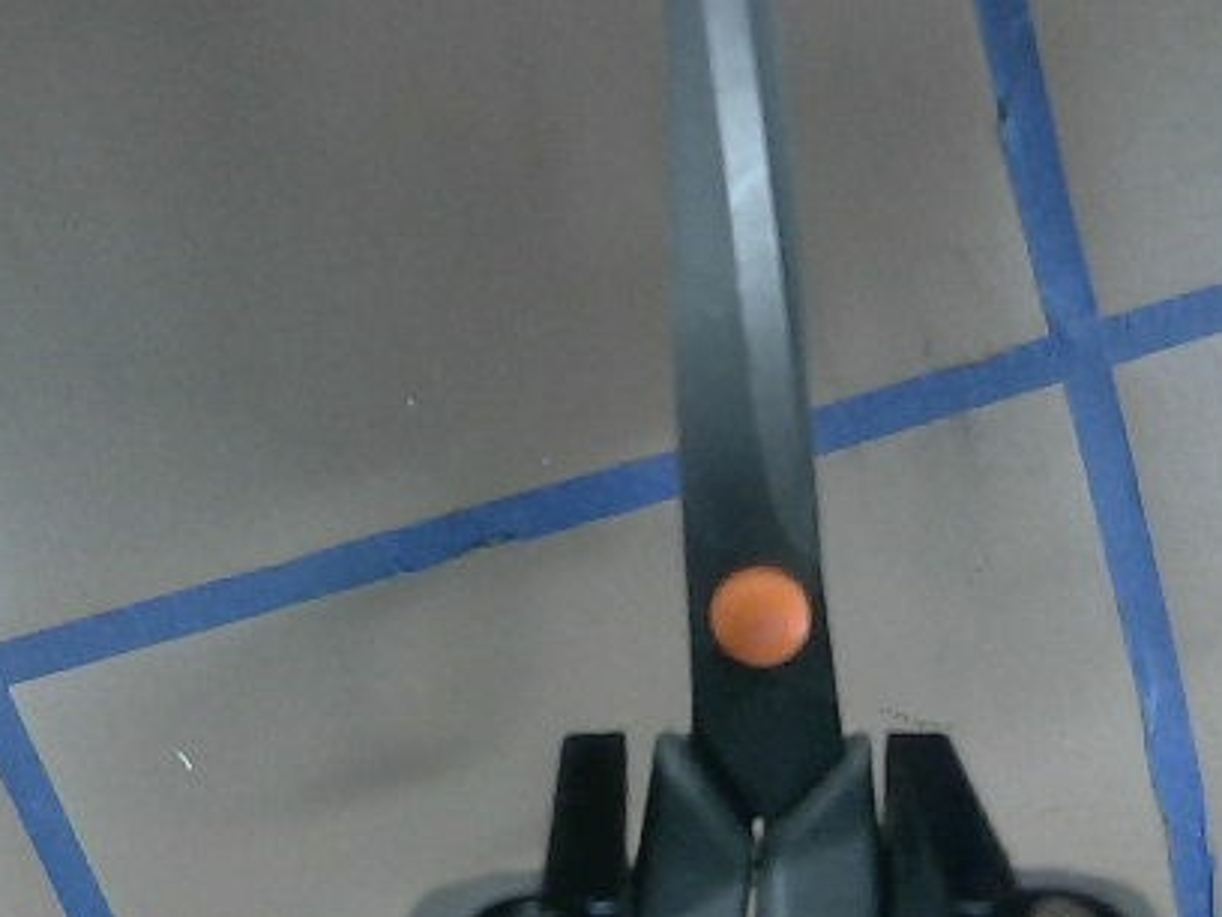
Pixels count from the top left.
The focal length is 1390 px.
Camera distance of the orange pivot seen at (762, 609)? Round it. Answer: 6 in
